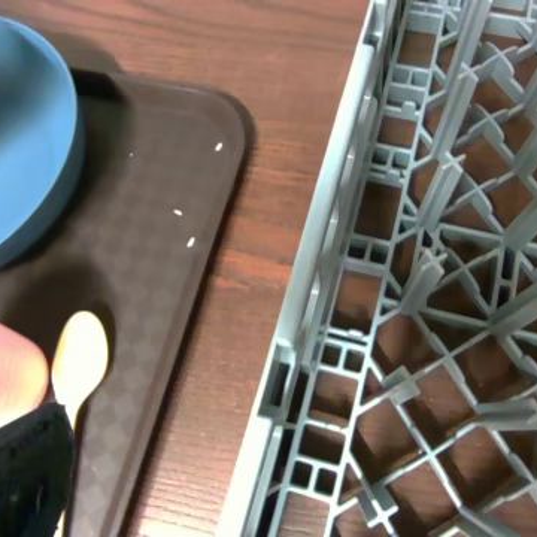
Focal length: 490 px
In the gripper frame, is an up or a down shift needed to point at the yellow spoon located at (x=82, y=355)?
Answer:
down
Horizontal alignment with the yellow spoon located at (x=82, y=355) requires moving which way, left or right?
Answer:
left
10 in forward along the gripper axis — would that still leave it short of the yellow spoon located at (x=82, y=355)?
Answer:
no
